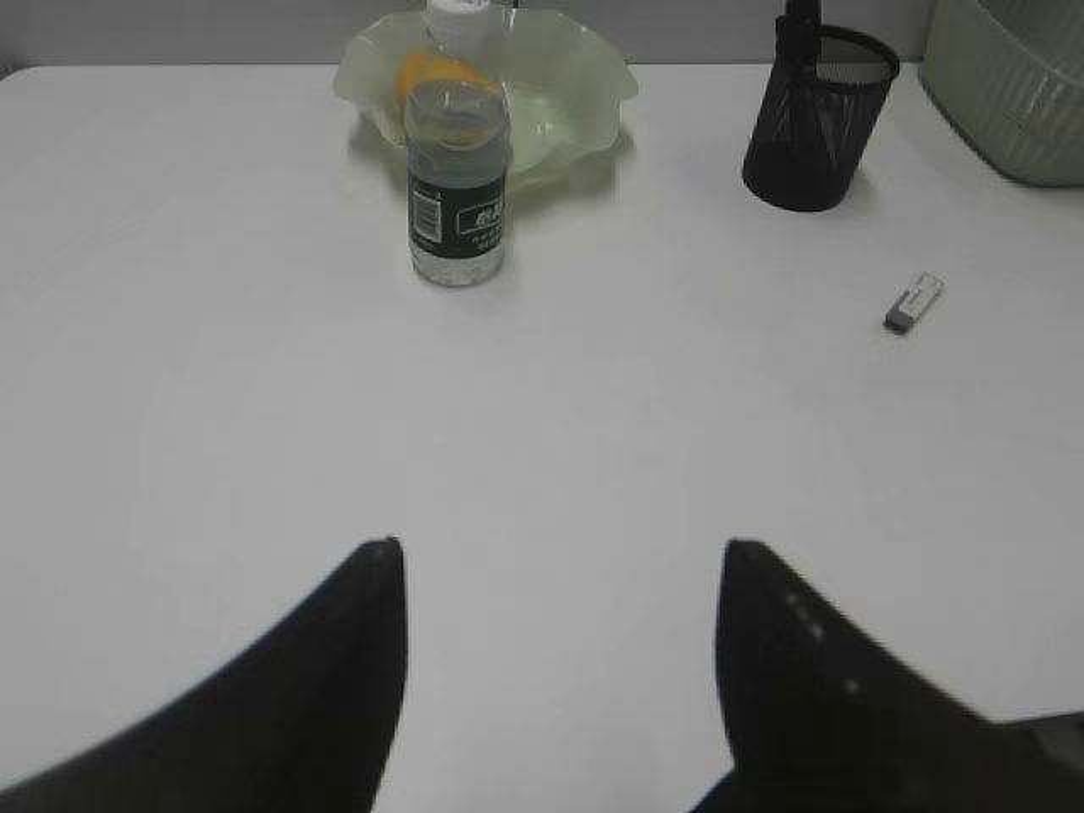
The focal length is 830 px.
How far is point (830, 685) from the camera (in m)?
0.081
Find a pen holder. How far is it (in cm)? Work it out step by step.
Position in the image: (834, 75)
Edge pixels: (763, 105), (871, 131)
Apparent size = √((871 − 763)² + (131 − 105)²) = 111 px
Physical size ≈ 7.4 cm
Distance from the camera = focal length × physical size ÷ apparent size = 830 × 7.4 ÷ 111 = 55.3 cm
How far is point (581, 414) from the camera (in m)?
0.461
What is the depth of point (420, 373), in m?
0.472
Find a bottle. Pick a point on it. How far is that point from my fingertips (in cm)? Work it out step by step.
Where the fingertips would meet: at (561, 623), depth ≈ 12.0 cm
Bottle: at (458, 109), depth ≈ 45.0 cm
Ahead = object depth − fingertip depth = 45.0 − 12.0 = 33.0 cm
Right of the fingertips ≈ -4.8 cm
Down from the fingertips ≈ -18.0 cm
Straight-line distance = √(ahead² + right² + down²) = √(33.0² + (-4.8)² + (-18.0)²) = 37.9 cm
